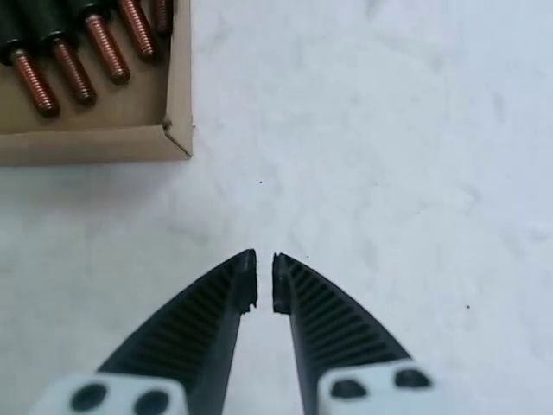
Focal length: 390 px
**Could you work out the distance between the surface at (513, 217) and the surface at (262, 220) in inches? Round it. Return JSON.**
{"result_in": 5}

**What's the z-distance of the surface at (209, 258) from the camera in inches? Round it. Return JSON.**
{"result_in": 7}

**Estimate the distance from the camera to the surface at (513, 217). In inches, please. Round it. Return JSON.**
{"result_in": 7}

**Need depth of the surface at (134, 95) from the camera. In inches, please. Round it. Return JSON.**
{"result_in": 7}

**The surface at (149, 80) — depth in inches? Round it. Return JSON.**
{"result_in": 8}

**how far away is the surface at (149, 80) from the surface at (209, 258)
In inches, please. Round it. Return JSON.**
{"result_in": 4}

